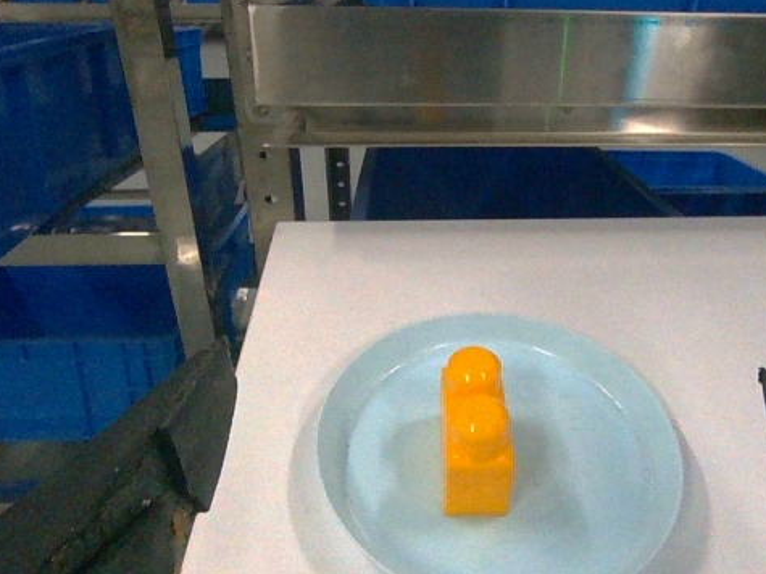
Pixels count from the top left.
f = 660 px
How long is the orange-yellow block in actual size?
77 mm
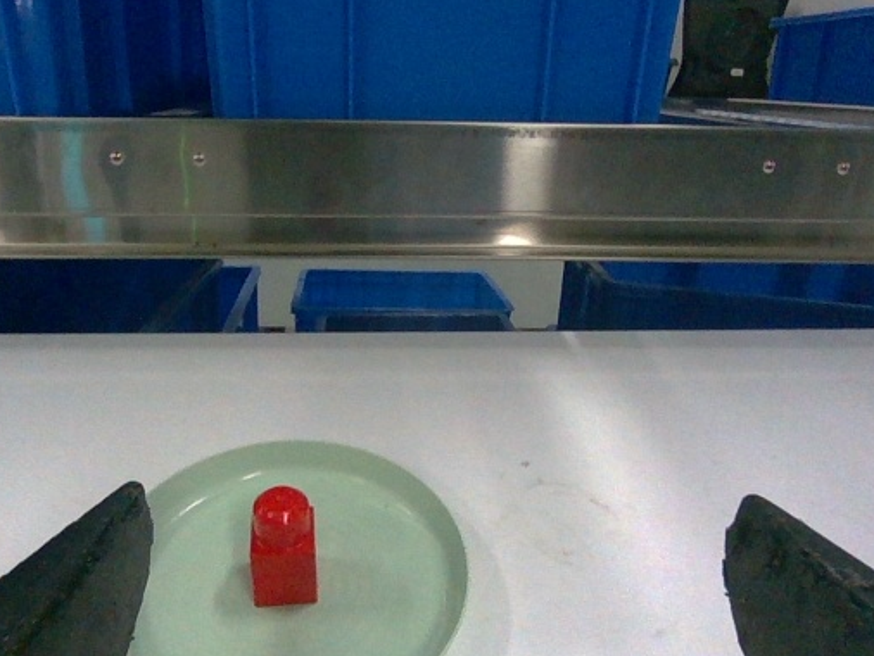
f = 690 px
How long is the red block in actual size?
58 mm
